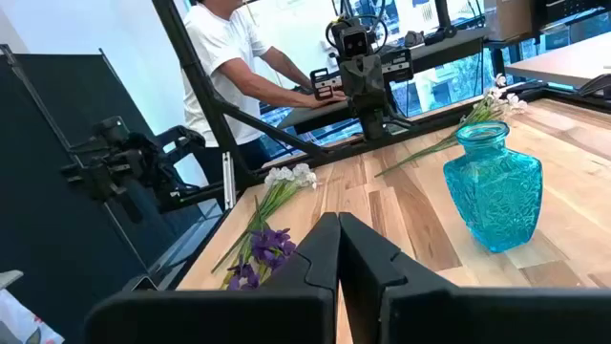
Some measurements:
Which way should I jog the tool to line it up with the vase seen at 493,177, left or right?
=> Easy: right.
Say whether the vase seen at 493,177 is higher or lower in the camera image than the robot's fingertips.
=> The vase seen at 493,177 is higher in the camera image.
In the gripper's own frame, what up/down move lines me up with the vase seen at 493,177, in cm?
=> Shift 4.6 centimetres down.
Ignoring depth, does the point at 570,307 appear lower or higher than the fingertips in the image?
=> In the image, the point at 570,307 appears lower than the fingertips.
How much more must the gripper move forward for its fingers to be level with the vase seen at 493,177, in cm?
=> Estimated 16.8 centimetres.
